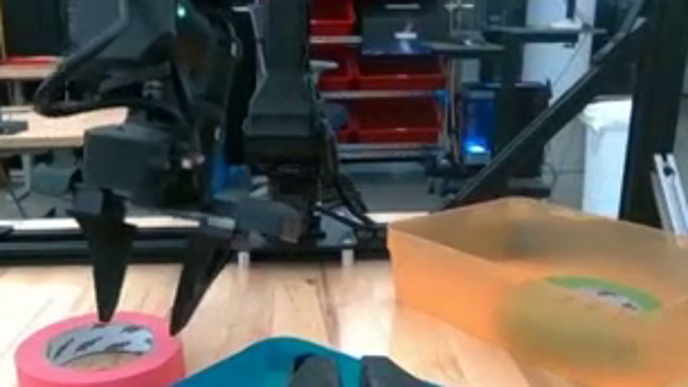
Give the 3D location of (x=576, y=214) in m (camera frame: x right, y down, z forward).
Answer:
(0.219, 0.022, 0.709)

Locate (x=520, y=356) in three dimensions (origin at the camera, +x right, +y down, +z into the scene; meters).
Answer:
(0.132, 0.123, 0.550)

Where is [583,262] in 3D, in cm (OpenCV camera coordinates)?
(22.0, 6.5, 68.8)

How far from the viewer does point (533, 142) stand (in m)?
0.769

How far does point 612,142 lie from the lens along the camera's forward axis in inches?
32.87

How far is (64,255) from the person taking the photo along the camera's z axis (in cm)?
74.8

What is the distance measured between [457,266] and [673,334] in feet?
0.531

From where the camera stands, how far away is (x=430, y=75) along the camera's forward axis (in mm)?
4329

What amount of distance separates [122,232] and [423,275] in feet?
0.846

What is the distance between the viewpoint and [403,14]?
4.091m

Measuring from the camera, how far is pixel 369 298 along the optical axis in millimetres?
660

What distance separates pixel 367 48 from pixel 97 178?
3761 mm

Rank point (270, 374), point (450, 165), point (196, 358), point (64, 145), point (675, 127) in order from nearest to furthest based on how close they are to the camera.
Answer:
point (270, 374)
point (196, 358)
point (675, 127)
point (64, 145)
point (450, 165)

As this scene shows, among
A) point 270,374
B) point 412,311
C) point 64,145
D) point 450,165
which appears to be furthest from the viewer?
point 450,165

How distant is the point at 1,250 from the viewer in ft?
2.443

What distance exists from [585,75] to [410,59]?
3618 mm

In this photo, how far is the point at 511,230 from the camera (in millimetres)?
755

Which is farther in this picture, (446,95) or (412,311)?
(446,95)

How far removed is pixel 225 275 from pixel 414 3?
11.803 feet

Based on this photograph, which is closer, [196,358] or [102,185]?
[102,185]

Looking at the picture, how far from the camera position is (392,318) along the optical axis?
0.620m

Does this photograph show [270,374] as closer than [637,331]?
Yes

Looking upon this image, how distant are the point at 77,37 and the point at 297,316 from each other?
0.302 metres
